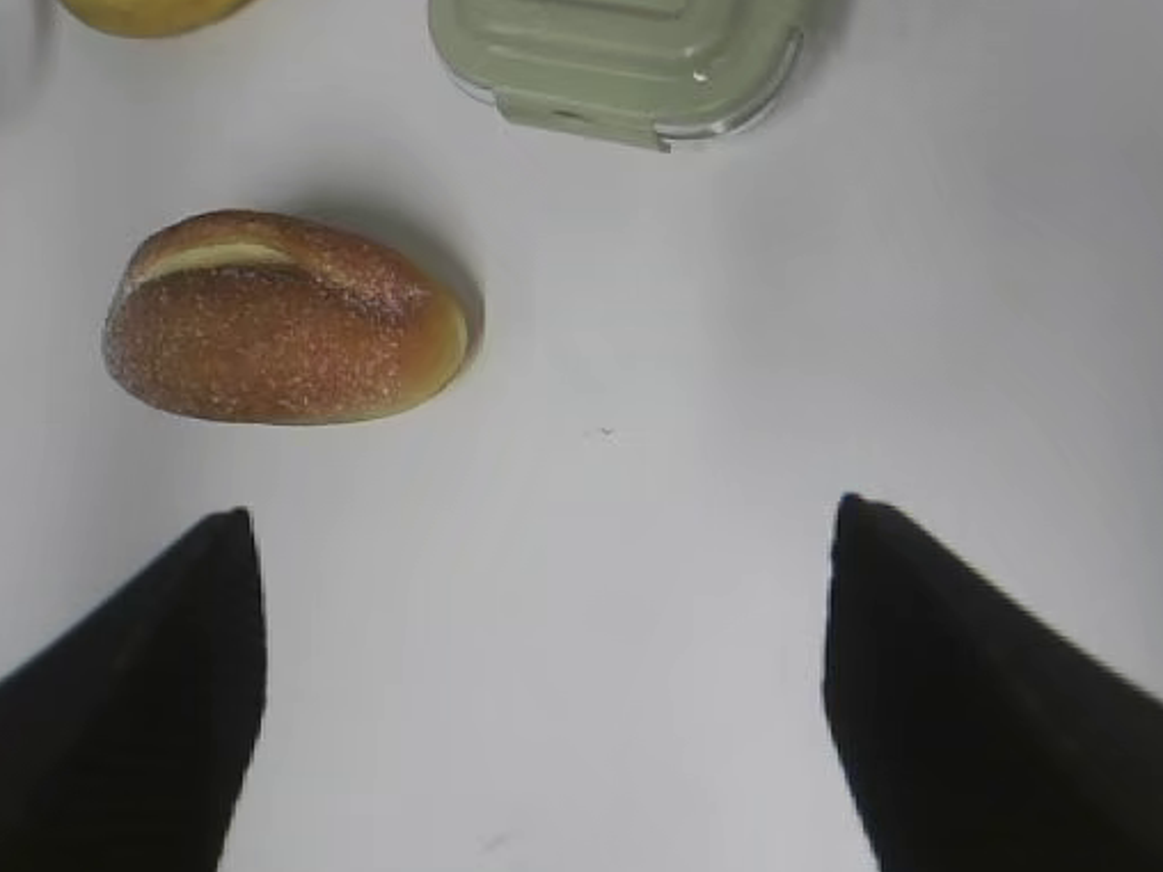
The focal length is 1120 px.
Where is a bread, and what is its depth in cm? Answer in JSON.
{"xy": [250, 316], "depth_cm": 30.8}
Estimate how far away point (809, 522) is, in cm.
30.6
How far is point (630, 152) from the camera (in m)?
0.337
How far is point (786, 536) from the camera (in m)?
0.308
